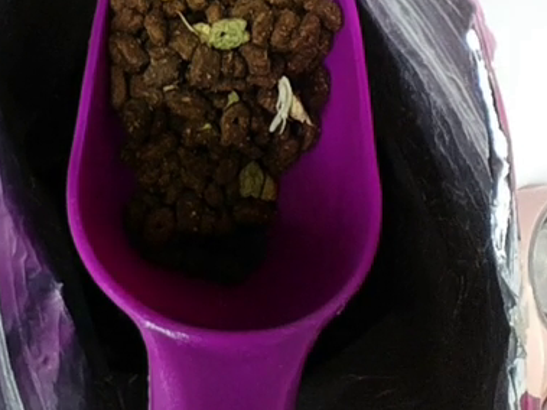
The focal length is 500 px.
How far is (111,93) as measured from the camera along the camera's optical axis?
10.1 centimetres

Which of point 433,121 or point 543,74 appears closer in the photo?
point 433,121

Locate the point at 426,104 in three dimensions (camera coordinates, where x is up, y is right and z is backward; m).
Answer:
(0.020, 0.031, -0.096)

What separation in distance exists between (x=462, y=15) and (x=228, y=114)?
2.04 inches

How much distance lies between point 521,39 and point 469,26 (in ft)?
1.66

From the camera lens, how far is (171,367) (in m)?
0.07

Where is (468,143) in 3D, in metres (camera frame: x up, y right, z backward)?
(0.011, 0.035, -0.085)

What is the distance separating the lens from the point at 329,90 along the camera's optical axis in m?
0.11

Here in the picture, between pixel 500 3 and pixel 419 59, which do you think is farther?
pixel 500 3

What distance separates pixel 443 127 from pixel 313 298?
0.135 feet

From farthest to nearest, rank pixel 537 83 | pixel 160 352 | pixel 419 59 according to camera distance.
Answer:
pixel 537 83, pixel 419 59, pixel 160 352

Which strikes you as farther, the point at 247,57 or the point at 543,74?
the point at 543,74

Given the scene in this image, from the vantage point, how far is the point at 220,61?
4.05 inches

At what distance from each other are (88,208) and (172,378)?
0.113 ft

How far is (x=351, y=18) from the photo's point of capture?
10.4 cm

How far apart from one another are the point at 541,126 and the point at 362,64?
1.516ft

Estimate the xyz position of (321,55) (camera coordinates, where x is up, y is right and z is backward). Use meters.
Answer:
(0.034, 0.011, -0.110)

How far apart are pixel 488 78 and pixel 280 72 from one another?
47 mm

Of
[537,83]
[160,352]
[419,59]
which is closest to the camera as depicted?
[160,352]

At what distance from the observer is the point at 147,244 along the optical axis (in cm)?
10.6

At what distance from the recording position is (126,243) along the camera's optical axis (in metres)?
0.10

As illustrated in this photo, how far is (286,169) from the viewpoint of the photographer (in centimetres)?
11.5

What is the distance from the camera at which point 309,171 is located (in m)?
0.11
